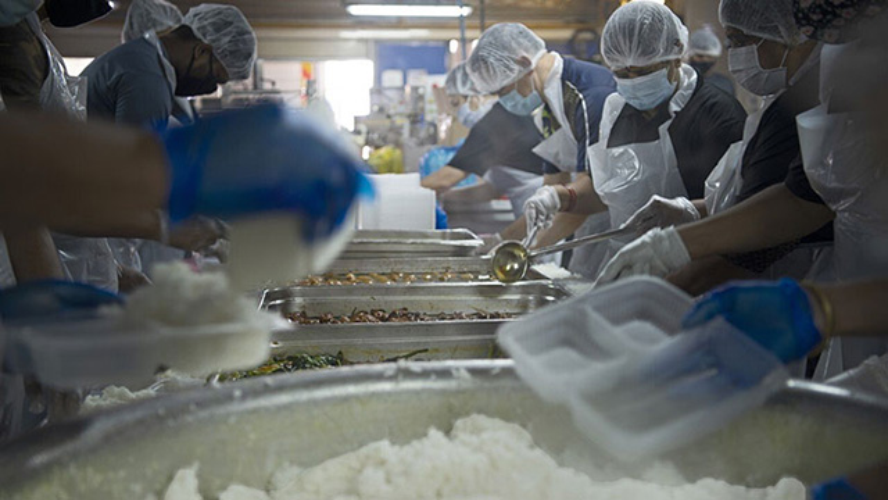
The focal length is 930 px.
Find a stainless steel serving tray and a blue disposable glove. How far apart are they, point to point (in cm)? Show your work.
Stainless steel serving tray: at (405, 332), depth ≈ 148.5 cm
Blue disposable glove: at (264, 170), depth ≈ 86.1 cm
Difference in the image plane ≈ 23.2 cm
Depth difference = 148.5 - 86.1 = 62.4 cm
Straight-line distance = sqrt(difference in the image plane^2 + depth difference^2) = sqrt(23.2^2 + 62.4^2) = 66.6 cm
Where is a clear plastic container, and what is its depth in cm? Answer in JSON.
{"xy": [640, 367], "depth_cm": 88.8}
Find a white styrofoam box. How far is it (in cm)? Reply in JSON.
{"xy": [398, 204], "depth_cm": 267.4}
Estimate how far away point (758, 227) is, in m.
1.445
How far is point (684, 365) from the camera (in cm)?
89.1
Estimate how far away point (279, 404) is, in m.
1.001
